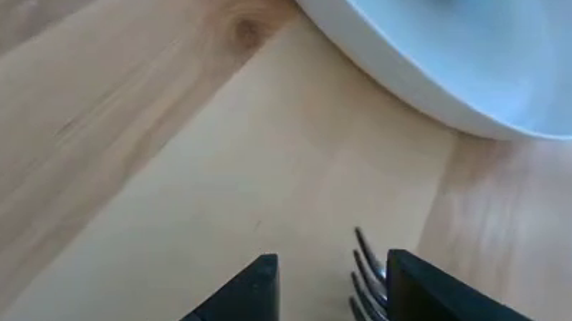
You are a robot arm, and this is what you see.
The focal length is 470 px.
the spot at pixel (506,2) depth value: 29.5 cm.
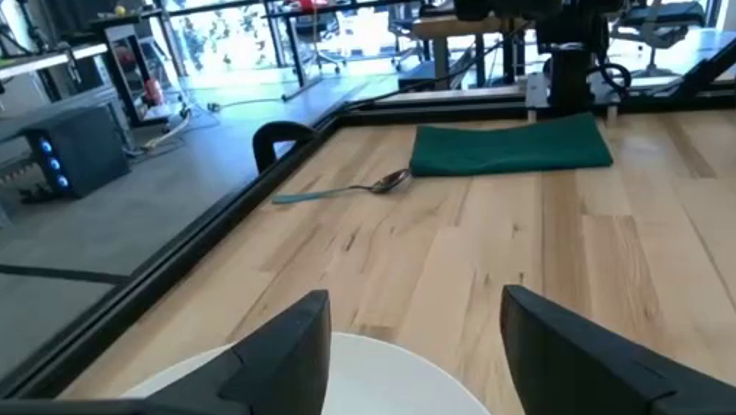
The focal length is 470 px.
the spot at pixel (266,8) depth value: 476.5 cm.
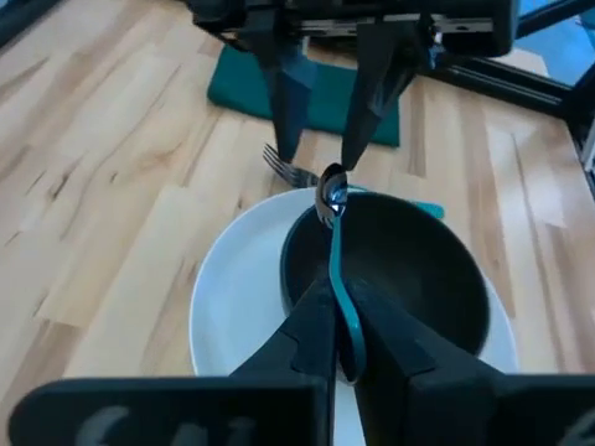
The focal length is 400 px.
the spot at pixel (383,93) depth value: 22.5 cm.
